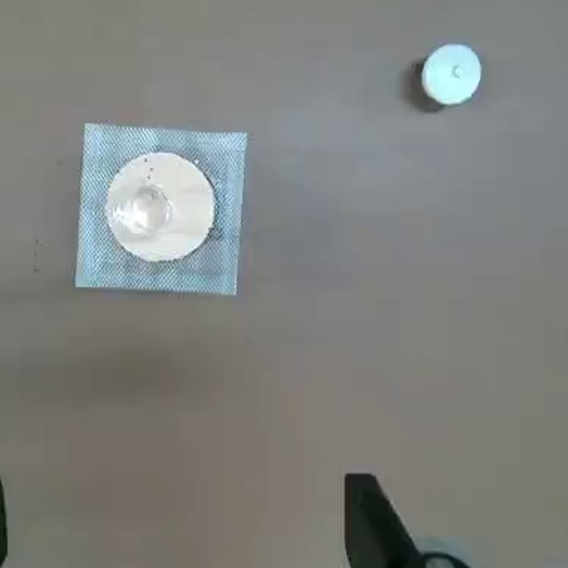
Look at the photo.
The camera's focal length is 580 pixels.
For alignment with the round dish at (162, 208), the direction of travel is left.
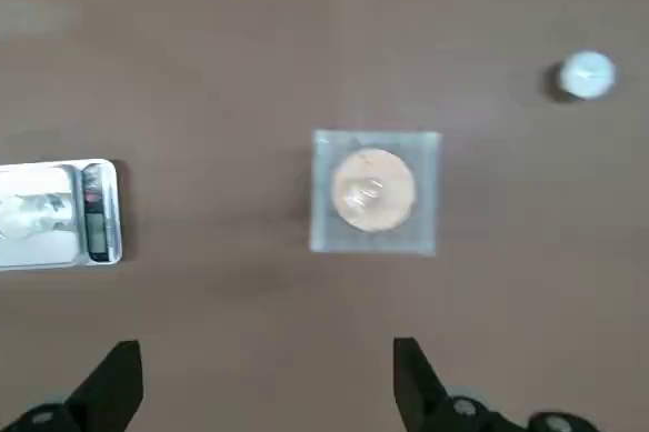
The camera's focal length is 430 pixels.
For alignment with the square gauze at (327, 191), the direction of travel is right.
